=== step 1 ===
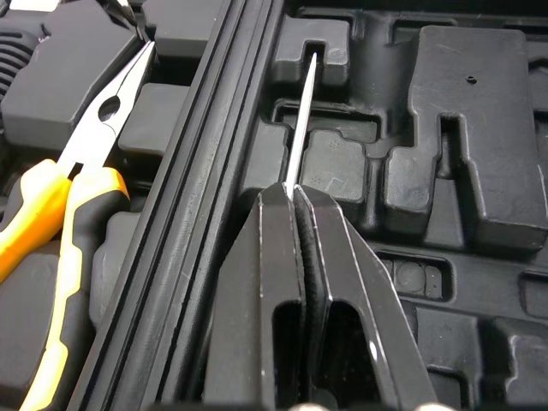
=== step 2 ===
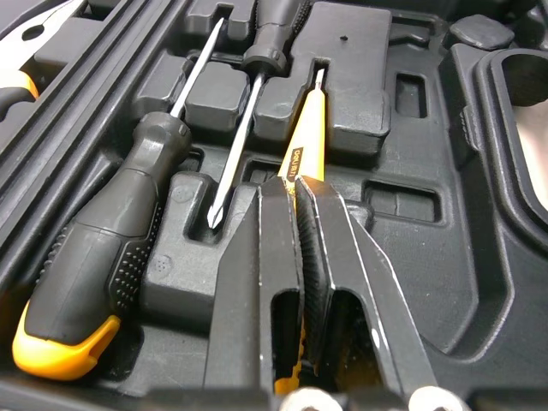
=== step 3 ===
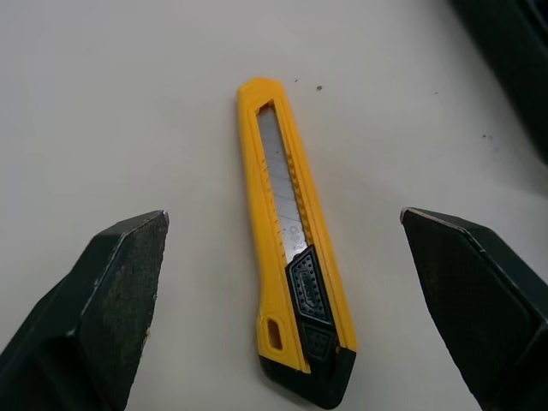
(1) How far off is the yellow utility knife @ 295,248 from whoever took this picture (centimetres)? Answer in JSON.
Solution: {"result_cm": 13.9}
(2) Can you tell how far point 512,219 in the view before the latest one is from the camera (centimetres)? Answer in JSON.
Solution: {"result_cm": 9.9}
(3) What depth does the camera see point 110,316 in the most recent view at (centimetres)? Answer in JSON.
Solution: {"result_cm": 6.4}
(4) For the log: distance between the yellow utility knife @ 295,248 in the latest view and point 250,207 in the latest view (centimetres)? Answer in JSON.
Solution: {"result_cm": 2.8}
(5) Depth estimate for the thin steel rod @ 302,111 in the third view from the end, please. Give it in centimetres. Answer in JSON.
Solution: {"result_cm": 12.5}
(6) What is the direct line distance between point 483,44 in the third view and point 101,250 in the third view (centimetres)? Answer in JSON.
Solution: {"result_cm": 22.3}
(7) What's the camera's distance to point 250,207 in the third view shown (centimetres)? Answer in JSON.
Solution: {"result_cm": 14.9}
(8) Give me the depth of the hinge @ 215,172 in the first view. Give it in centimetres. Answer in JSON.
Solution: {"result_cm": 10.7}
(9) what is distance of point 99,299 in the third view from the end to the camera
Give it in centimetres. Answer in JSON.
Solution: {"result_cm": 9.1}
